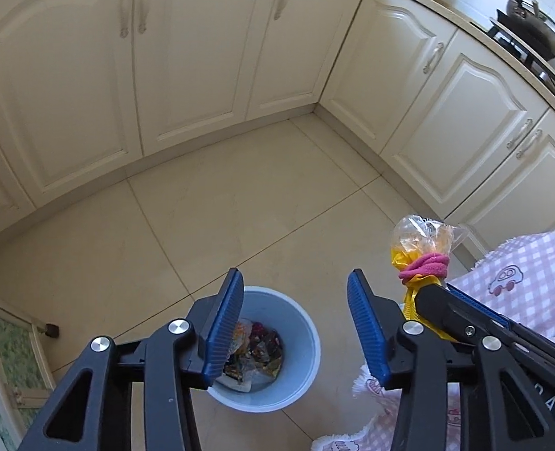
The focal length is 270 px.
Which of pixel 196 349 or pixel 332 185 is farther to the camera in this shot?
pixel 332 185

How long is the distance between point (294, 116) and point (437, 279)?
49.14 inches

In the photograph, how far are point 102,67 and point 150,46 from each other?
136mm

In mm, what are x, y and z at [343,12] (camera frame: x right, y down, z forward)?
(241, -812, 802)

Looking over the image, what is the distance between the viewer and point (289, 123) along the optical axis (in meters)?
1.225

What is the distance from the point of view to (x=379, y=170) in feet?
3.866

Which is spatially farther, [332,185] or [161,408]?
[332,185]

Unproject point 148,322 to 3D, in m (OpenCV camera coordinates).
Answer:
(-0.356, 0.271, 0.670)

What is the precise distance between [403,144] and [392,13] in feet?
1.787

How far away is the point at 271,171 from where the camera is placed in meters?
1.046

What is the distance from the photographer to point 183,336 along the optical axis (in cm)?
7.5

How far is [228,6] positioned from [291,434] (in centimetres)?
116.9

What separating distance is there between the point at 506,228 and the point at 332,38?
102.5cm

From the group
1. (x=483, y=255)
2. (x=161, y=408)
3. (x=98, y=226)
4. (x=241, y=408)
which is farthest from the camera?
(x=483, y=255)

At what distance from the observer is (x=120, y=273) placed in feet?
2.348

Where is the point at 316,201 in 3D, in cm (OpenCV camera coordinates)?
(14.5, -9.1, 102.0)

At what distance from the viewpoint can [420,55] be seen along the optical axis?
75.5cm

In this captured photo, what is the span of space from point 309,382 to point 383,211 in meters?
0.809

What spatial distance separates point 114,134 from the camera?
2.251 feet

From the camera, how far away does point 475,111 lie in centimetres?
70.4

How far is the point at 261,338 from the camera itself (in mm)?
653

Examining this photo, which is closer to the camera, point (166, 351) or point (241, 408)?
point (166, 351)

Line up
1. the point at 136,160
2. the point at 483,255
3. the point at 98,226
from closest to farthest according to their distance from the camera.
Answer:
the point at 98,226 → the point at 136,160 → the point at 483,255
